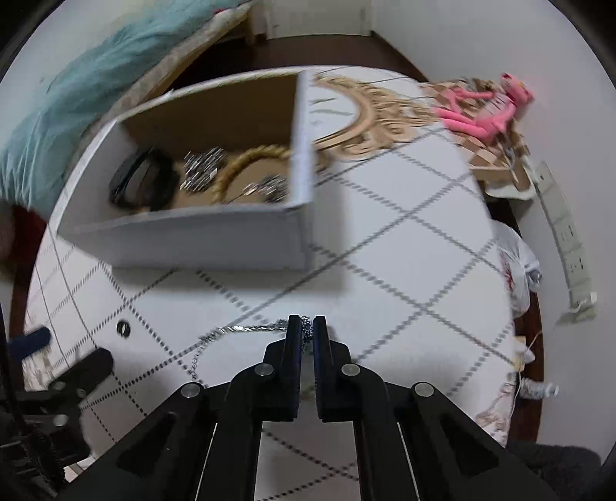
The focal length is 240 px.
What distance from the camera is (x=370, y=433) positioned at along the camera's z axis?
4.5 centimetres

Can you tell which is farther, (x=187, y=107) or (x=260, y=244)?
(x=187, y=107)

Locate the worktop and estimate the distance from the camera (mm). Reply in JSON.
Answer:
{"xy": [404, 269], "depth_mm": 141}

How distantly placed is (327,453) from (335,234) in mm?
137

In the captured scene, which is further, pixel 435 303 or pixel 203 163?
pixel 203 163

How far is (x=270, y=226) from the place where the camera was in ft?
0.305

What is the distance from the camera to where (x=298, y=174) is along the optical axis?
0.084 metres

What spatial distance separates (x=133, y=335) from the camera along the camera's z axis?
135 mm

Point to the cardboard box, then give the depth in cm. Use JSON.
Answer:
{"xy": [192, 239], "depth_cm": 10.5}

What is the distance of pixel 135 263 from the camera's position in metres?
0.143

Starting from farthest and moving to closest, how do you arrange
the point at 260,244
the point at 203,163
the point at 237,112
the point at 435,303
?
the point at 203,163, the point at 237,112, the point at 435,303, the point at 260,244

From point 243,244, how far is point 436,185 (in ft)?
0.505

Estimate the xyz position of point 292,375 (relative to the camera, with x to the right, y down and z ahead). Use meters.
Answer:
(-0.005, 0.038, 0.073)

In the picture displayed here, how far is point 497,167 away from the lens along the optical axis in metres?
0.437

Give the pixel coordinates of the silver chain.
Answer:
(239, 329)

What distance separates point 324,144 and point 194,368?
19.6cm

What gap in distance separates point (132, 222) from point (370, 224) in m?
0.140

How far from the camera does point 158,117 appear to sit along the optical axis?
14.3cm

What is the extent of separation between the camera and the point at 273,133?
17.2 cm

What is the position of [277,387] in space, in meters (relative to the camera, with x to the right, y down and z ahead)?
(-0.009, 0.040, 0.068)
